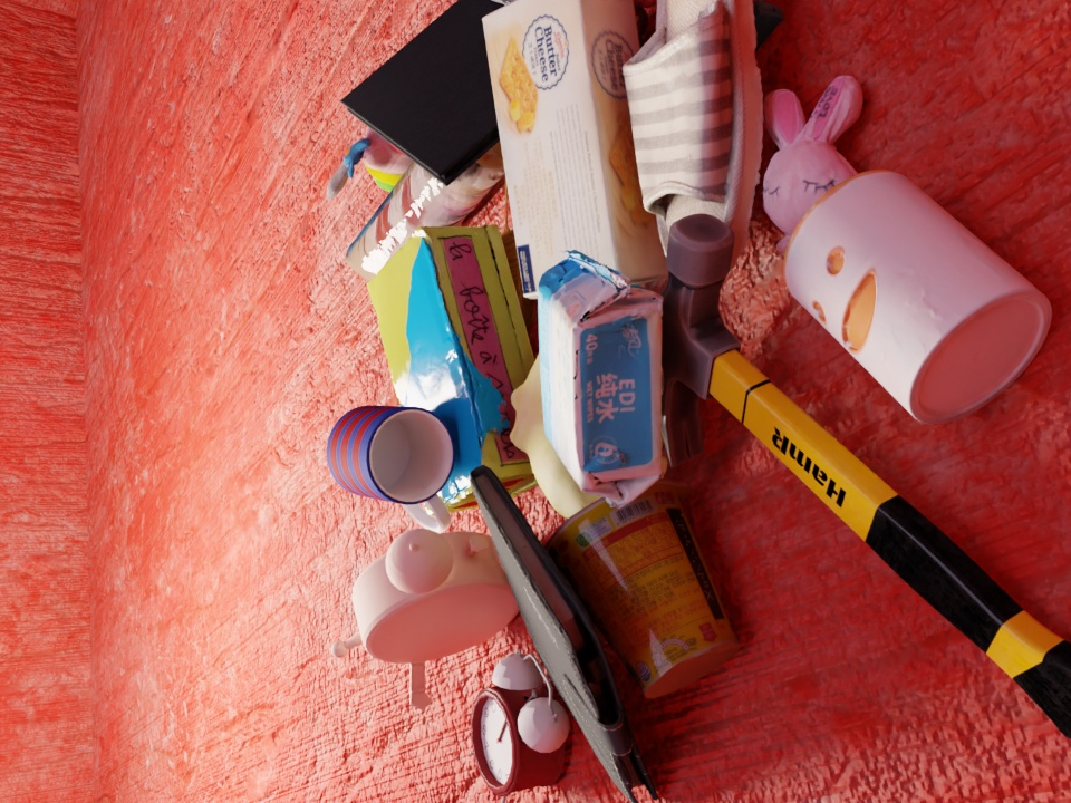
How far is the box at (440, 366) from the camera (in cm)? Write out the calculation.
Opposite edges: (436, 227), (513, 494)
True size parallel to the image plane ~ 23.2 cm
Size in pixels = sqrt((513 - 436)**2 + (494 - 227)**2) = 278 px
Focal length ~ 1020 px
Depth = focal length * true size / size in pixels = 1020 * 23.2 / 278 = 85.1 cm
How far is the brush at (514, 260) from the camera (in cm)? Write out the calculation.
Opposite edges: (507, 189), (536, 346)
True size parallel to the image plane ~ 13.6 cm
Size in pixels = sqrt((536 - 507)**2 + (346 - 189)**2) = 160 px
Depth = focal length * true size / size in pixels = 1020 * 13.6 / 160 = 86.7 cm
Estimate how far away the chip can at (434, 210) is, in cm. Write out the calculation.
Opposite edges: (346, 252), (501, 152)
True size parallel to the image plane ~ 17.1 cm
Size in pixels = sqrt((501 - 346)**2 + (252 - 152)**2) = 184 px
Depth = focal length * true size / size in pixels = 1020 * 17.1 / 184 = 94.8 cm
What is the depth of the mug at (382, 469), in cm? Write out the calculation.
Opposite edges: (326, 461), (453, 461)
True size parallel to the image plane ~ 10.1 cm
Size in pixels = 453 - 326 = 127 px
Depth = focal length * true size / size in pixels = 1020 * 10.1 / 127 = 81.1 cm
